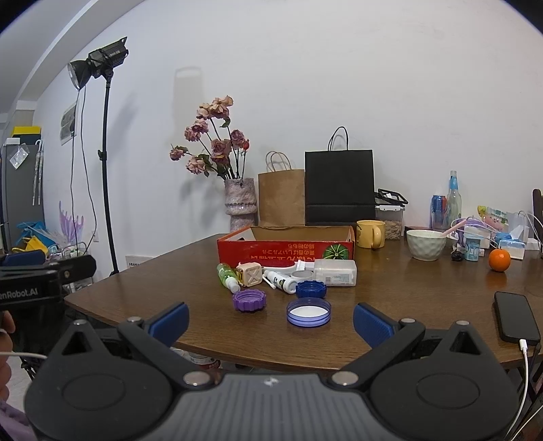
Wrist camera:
Out of the point at 224,286 and the point at 113,341, closest to the camera is the point at 113,341.
Between the red box at 285,250 and the point at 140,113, the object deeper in the scene is the point at 140,113.
Seen from the camera, of the yellow mug at 371,234 and the point at 104,249 the further one is the point at 104,249.
